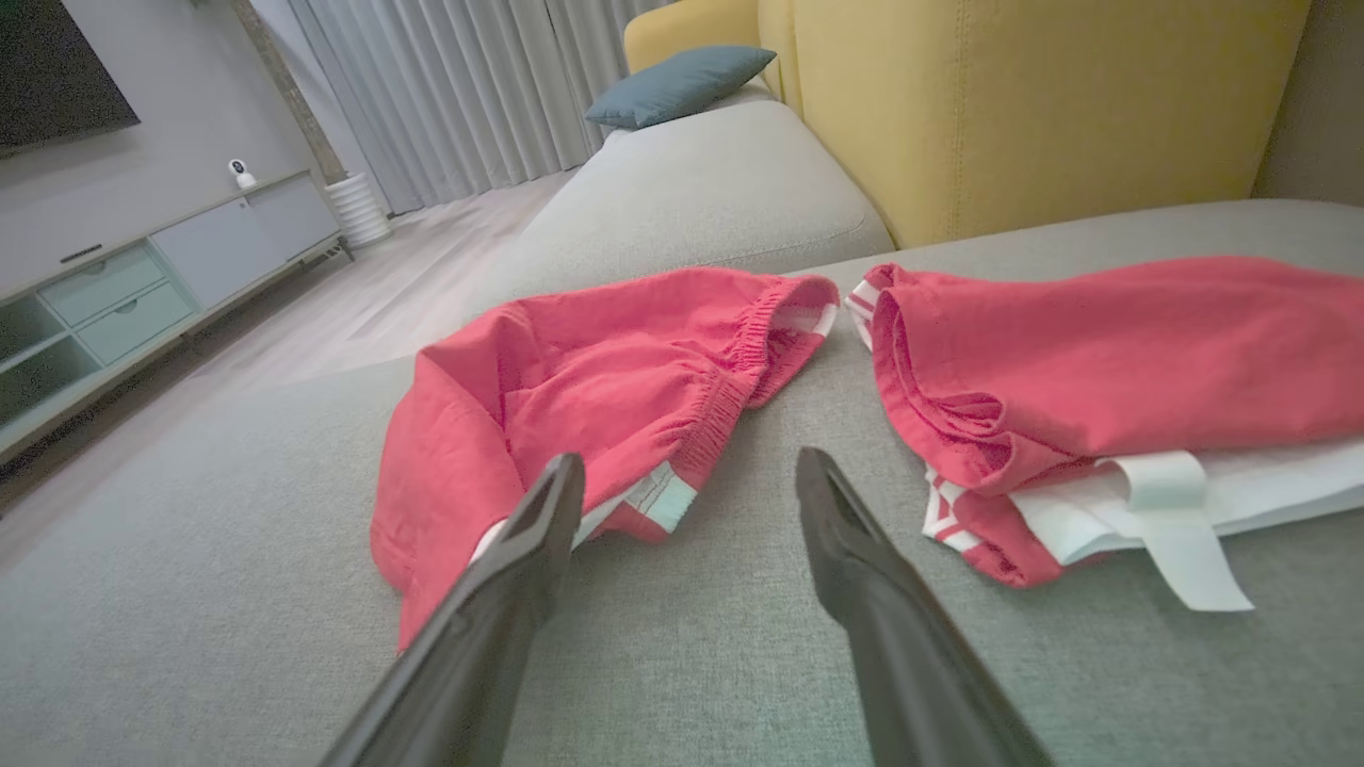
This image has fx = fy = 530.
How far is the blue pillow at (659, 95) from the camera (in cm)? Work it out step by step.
Real size: about 52.9 cm
Edges: (601, 123), (760, 48)
Apparent size = sqrt((760 - 601)^2 + (123 - 48)^2) = 176 px
Distance from the camera = focal length * real size / apparent size = 530 * 52.9 / 176 = 159.3 cm
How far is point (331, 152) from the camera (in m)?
2.962
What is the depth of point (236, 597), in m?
0.264
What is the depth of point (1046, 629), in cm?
15.9
